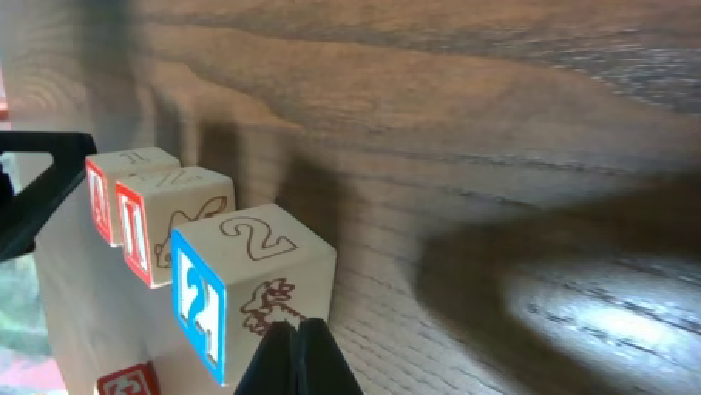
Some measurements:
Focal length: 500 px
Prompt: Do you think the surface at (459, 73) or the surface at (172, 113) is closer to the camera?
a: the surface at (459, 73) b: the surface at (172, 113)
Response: a: the surface at (459, 73)

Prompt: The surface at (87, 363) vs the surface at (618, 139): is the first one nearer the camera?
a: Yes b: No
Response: b: No

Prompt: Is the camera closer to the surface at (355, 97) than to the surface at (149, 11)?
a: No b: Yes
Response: b: Yes

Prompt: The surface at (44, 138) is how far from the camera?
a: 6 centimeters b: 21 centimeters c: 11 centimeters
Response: b: 21 centimeters

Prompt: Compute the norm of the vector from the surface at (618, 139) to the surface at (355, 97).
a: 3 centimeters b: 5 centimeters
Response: b: 5 centimeters

